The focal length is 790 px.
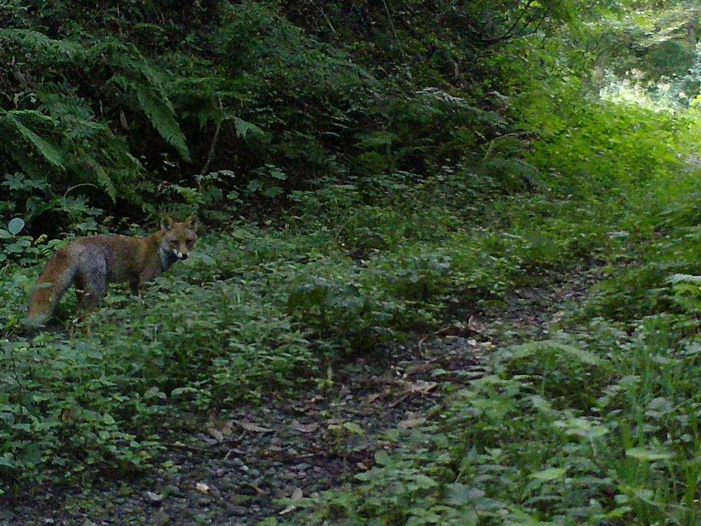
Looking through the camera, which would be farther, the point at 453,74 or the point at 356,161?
the point at 453,74

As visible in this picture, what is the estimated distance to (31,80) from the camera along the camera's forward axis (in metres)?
8.88

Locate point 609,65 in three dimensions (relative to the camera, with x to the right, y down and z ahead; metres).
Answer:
(8.41, -6.38, 25.55)

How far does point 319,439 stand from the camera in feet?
16.0

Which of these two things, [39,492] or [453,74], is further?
[453,74]

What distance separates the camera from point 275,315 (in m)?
6.19

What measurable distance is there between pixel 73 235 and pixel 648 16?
20.3 m

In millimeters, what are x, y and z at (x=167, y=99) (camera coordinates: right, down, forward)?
(-2181, -1952, 9486)

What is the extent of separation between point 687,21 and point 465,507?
25.1m

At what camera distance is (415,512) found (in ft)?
11.0

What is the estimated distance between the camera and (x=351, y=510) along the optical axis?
12.1ft

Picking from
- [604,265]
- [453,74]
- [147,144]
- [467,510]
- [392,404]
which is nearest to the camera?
[467,510]

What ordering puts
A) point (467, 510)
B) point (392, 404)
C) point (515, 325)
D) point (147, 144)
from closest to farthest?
1. point (467, 510)
2. point (392, 404)
3. point (515, 325)
4. point (147, 144)

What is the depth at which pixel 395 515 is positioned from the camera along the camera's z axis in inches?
142

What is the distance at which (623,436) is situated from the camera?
146 inches

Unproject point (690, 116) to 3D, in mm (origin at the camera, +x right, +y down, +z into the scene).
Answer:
(8716, -3758, 20203)

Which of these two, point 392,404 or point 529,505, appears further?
point 392,404

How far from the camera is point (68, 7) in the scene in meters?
10.0

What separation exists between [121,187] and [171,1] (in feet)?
12.9

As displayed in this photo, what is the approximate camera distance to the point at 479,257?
7736 mm

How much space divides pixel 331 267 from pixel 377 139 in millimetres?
4274

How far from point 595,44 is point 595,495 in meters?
19.9

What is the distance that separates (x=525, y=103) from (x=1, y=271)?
962 cm
